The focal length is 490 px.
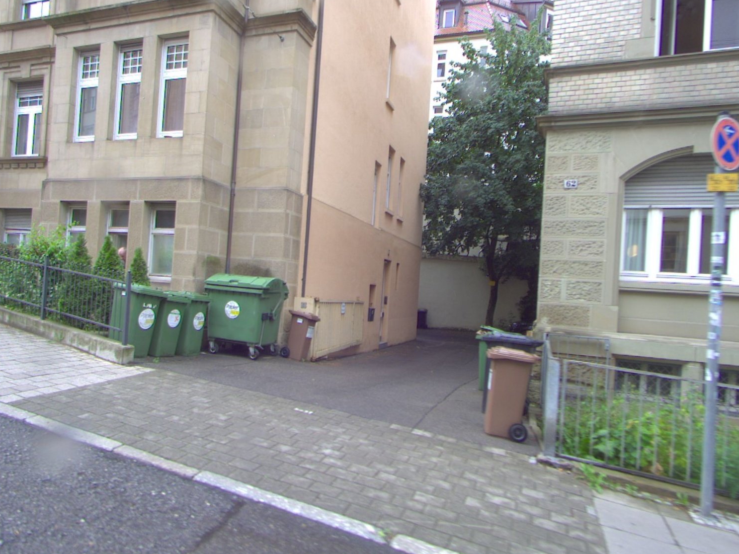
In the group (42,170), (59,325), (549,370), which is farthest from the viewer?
(42,170)

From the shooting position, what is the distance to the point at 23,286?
847cm

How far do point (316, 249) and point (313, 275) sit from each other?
1.88 feet

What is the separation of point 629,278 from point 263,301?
602 cm

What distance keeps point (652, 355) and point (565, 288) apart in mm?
1530

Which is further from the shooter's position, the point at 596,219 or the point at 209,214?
the point at 209,214

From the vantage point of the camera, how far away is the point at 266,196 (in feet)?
31.7

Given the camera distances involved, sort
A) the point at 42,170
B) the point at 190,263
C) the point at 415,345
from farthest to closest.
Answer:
the point at 415,345 > the point at 42,170 > the point at 190,263

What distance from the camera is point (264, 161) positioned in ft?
32.1

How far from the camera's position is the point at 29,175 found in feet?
38.5

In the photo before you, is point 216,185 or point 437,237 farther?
point 437,237

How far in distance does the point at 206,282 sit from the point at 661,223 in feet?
24.9

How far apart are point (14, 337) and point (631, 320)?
31.1 feet

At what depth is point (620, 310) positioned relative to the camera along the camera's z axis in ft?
25.7

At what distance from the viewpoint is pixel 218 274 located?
9601 mm

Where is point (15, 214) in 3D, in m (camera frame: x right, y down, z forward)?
(-8.97, -1.53, 12.02)

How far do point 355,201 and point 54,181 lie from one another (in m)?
7.09

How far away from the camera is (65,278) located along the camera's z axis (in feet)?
24.6

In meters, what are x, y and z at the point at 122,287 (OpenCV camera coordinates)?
(-3.65, 0.16, 7.05)

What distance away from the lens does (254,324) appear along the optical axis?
8.50 metres

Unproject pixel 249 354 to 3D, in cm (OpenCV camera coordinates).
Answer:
(-228, 141, 916)

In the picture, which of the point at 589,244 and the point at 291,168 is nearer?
the point at 589,244

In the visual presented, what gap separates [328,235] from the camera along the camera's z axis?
37.8 feet
